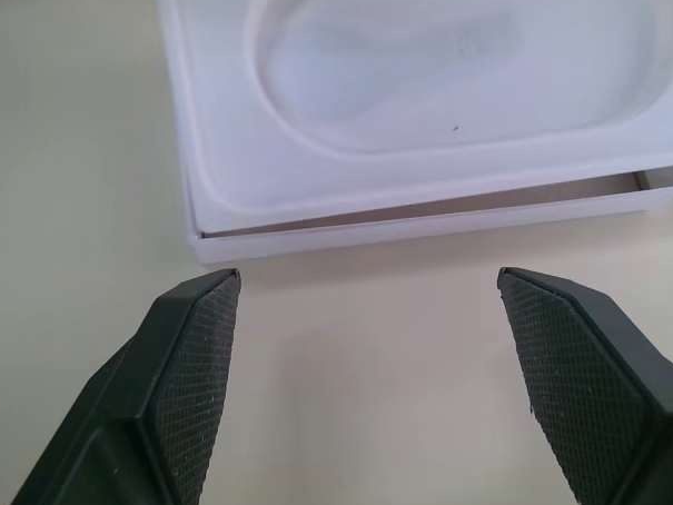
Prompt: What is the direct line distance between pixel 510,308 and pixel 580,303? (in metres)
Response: around 0.026 m

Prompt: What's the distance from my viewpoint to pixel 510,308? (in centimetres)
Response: around 9.9 cm

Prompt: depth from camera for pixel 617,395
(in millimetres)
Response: around 61 mm

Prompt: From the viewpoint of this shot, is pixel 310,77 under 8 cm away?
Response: no

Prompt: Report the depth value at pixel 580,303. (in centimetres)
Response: around 7.3 cm

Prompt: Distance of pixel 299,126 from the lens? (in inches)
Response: around 5.5 in

